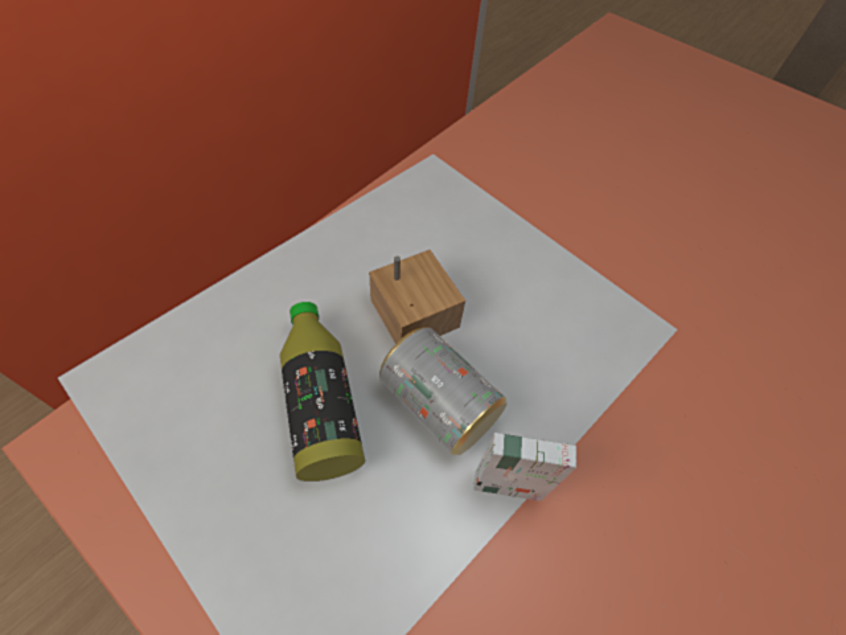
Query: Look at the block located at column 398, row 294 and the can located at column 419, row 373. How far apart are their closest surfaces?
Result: 1 centimetre
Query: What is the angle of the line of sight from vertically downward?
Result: 33 deg
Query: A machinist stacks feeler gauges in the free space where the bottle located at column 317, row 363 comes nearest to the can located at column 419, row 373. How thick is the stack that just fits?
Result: 3 centimetres
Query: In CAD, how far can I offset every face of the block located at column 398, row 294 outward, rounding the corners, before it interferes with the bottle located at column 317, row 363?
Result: 6 centimetres
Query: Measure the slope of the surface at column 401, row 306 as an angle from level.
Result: 0 deg
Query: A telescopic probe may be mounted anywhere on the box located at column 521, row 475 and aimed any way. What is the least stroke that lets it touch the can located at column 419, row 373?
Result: 2 centimetres
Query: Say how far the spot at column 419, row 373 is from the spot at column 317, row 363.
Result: 10 centimetres
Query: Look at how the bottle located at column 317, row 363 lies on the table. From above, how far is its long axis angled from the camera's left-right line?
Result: 75 deg
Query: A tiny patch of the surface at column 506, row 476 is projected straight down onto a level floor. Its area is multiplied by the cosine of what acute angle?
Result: 90 deg
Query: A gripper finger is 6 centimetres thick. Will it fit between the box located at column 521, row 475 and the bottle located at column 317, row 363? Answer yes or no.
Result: yes
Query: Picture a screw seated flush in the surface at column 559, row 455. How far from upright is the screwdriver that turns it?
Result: 1 deg
